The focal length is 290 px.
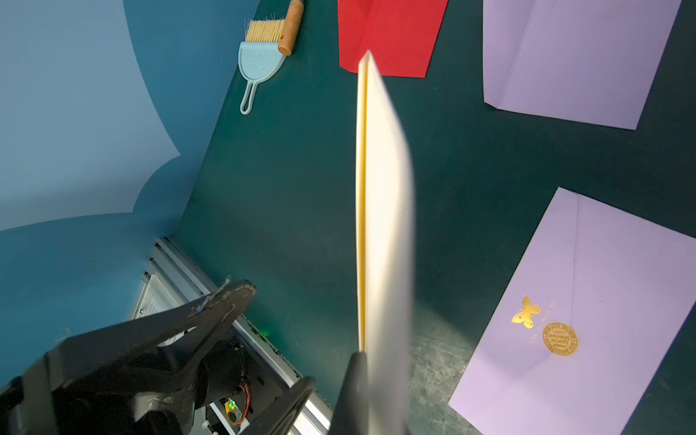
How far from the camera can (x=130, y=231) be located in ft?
1.817

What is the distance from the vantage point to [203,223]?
1.762ft

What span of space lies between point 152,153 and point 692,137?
695 millimetres

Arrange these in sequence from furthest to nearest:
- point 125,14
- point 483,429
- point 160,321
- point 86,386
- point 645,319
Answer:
point 125,14 → point 483,429 → point 645,319 → point 160,321 → point 86,386

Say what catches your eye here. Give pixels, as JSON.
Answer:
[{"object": "envelope", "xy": [384, 211]}]

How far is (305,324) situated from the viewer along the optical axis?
15.36 inches

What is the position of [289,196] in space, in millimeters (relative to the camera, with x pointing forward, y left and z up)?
(433, 85, 31)

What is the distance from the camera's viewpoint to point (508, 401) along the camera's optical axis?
0.260 metres

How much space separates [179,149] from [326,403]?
1.579 feet

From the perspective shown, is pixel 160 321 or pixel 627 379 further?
pixel 627 379

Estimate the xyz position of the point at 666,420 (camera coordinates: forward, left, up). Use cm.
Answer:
(20.9, -23.5, -14.0)

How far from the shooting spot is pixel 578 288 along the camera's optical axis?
0.242m

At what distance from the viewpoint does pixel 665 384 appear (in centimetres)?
21.1

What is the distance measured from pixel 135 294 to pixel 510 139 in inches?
28.31

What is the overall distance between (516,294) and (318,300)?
231 millimetres

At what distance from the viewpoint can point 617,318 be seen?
0.747ft

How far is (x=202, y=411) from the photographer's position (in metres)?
0.469

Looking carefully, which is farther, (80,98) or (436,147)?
(80,98)
